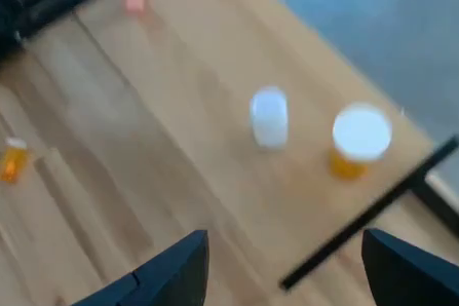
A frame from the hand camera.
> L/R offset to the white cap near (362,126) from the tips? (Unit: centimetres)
Right 6.9 cm
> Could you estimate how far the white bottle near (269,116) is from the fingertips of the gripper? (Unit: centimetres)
About 18.4 cm
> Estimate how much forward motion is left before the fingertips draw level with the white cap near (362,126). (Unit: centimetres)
About 16.2 cm
